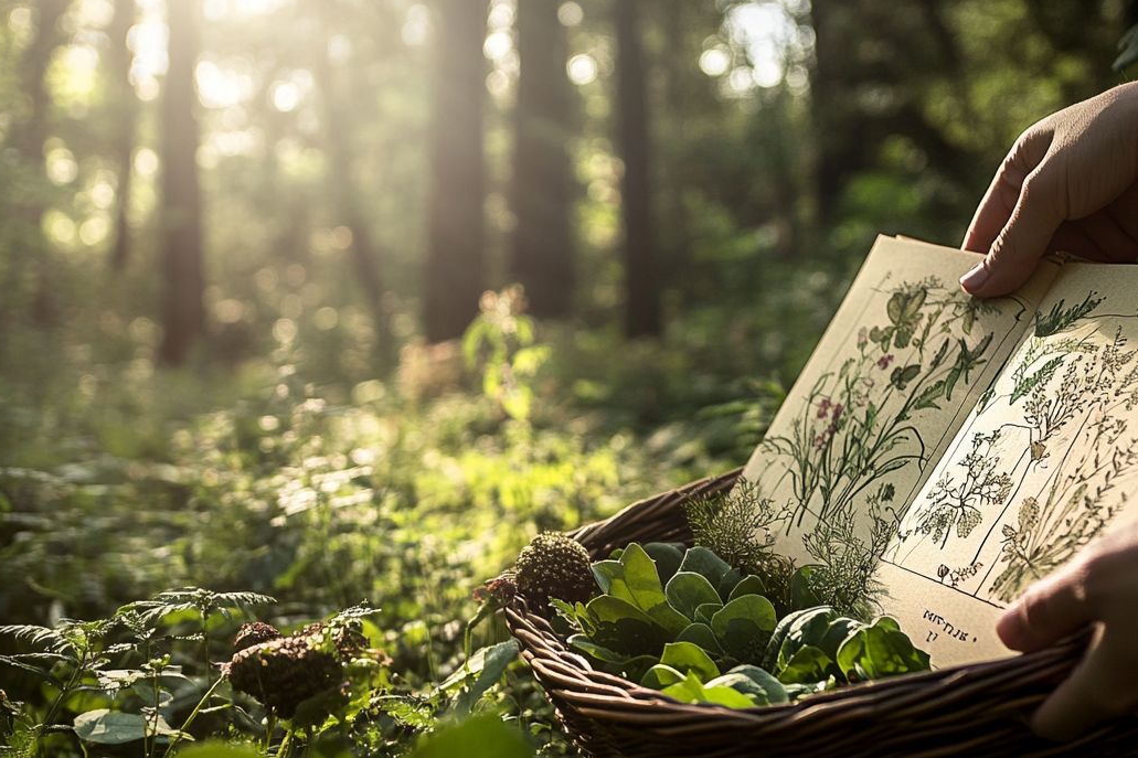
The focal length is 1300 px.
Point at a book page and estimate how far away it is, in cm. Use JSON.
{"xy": [885, 393], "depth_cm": 84.2}
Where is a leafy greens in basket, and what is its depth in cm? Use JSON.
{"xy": [724, 629], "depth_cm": 70.1}
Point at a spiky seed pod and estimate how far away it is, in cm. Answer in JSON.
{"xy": [288, 670], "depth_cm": 68.8}
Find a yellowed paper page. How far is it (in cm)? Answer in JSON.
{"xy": [1083, 435], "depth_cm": 67.3}
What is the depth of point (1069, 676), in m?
0.53
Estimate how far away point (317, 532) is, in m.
1.06
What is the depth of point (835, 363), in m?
0.90
